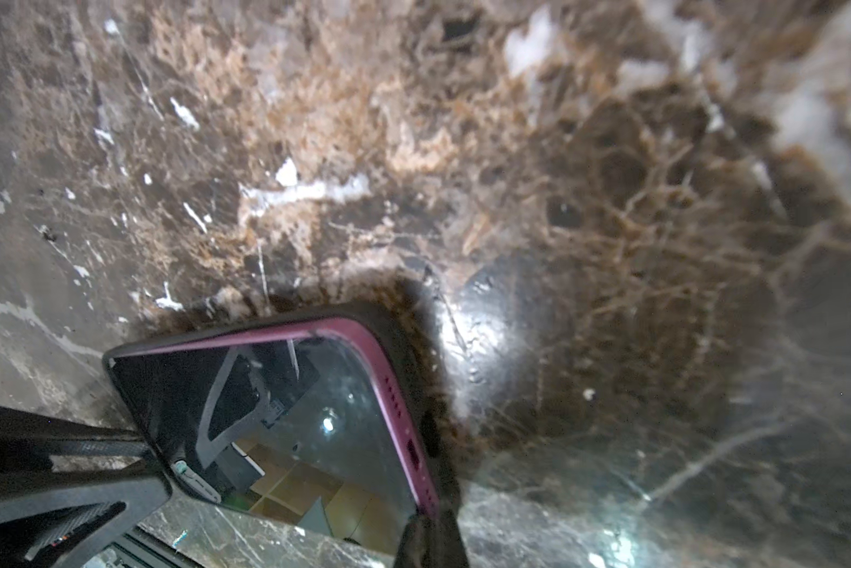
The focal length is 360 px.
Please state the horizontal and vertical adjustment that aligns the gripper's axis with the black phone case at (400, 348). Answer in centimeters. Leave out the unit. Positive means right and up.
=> [-0.7, 4.1]
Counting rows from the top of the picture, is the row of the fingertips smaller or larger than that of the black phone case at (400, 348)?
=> larger
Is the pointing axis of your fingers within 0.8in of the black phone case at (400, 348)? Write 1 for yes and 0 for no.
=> 0
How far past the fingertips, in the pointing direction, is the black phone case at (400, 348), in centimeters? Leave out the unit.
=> 1.7
